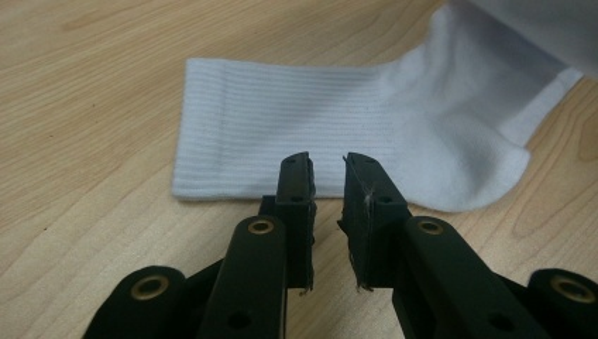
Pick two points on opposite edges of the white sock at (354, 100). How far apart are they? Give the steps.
Physical size ≈ 18.4 cm
Endpoints: (184, 92), (550, 110)
Size in pixels = √((550 − 184)² + (110 − 92)²) = 366 px
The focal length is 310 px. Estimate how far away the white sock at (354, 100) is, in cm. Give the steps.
Distance = focal length × physical size ÷ size in pixels = 310 × 18.4 ÷ 366 = 15.6 cm
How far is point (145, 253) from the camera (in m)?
0.120
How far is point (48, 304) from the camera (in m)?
0.111
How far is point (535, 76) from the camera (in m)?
0.167
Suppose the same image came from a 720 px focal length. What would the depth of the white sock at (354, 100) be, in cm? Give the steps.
Distance = focal length × physical size ÷ size in pixels = 720 × 18.4 ÷ 366 = 36.2 cm
